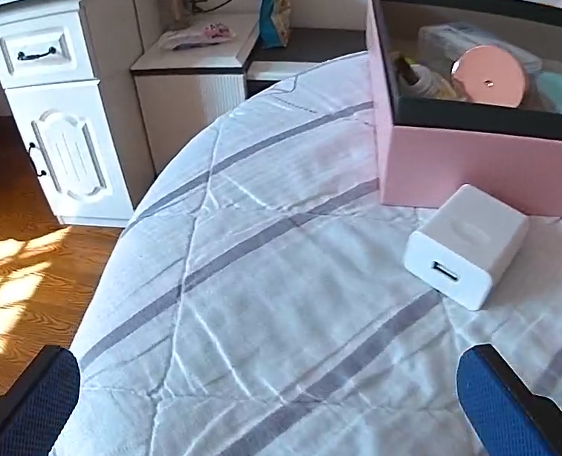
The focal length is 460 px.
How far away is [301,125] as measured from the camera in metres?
0.278

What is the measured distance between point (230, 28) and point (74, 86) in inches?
18.52

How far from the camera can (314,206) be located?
0.223m

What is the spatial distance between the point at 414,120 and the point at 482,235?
0.060m

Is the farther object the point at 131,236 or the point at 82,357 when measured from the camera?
the point at 131,236

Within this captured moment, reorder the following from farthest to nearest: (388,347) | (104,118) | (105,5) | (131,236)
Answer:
(104,118) > (105,5) > (131,236) > (388,347)

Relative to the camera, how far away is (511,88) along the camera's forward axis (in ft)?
0.744

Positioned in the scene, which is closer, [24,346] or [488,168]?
[488,168]

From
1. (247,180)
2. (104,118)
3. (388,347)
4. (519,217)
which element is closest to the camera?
(388,347)

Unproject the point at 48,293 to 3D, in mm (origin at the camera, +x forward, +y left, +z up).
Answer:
(1104, 618, -179)

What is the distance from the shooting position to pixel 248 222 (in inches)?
8.45

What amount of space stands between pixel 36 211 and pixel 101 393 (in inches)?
55.45

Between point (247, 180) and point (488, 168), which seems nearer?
point (488, 168)

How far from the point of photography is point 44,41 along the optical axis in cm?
87.3

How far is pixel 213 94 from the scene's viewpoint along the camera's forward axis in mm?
1102

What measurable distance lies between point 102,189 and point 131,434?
3.709ft

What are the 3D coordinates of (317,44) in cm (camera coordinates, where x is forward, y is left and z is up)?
(121.6, -10.6, 51.7)

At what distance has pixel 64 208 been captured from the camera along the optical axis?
1246 millimetres

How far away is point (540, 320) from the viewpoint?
168mm

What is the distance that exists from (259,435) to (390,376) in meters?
0.050

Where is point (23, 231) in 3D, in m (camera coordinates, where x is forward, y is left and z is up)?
(1.281, 0.809, -0.014)

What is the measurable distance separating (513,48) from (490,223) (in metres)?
0.201

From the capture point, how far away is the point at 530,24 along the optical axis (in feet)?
1.155
